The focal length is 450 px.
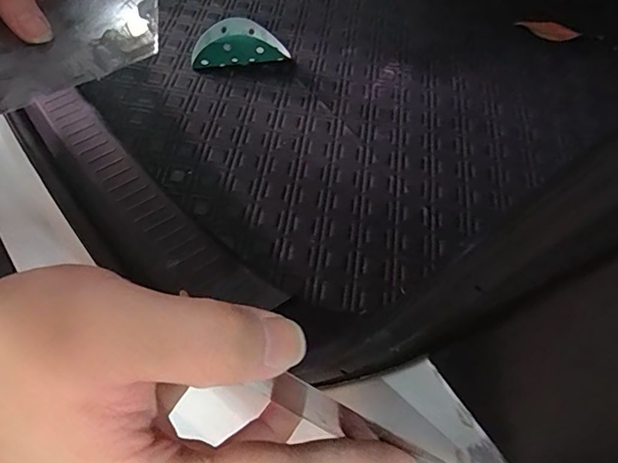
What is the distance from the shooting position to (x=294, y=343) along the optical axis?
0.466ft

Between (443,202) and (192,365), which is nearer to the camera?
(192,365)

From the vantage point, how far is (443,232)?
0.521m

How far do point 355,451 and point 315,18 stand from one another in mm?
698

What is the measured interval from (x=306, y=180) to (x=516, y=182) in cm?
24.9

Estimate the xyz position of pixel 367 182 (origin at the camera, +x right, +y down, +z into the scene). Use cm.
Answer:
(7.1, -6.1, 56.0)

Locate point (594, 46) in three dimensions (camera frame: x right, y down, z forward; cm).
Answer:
(41.3, -26.9, 67.1)

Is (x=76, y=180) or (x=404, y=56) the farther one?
(x=404, y=56)

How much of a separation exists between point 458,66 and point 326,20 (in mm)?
221

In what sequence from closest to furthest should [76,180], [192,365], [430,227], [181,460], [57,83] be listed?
1. [192,365]
2. [181,460]
3. [57,83]
4. [76,180]
5. [430,227]

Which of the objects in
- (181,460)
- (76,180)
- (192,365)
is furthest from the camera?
(76,180)

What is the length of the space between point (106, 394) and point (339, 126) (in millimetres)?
524

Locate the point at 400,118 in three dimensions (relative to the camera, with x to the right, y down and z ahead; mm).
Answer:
(123, -153, 612)

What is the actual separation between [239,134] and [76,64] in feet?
1.125

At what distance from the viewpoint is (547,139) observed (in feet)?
1.912

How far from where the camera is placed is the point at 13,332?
0.384 ft

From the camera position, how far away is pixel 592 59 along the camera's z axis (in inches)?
25.93

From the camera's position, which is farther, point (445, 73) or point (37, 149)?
point (445, 73)

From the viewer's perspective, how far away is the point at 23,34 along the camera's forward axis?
0.836ft

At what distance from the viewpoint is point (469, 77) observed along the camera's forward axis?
0.653 metres

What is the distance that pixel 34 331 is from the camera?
0.116 m

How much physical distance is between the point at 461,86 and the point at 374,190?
22.1cm

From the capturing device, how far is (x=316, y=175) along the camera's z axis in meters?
0.564
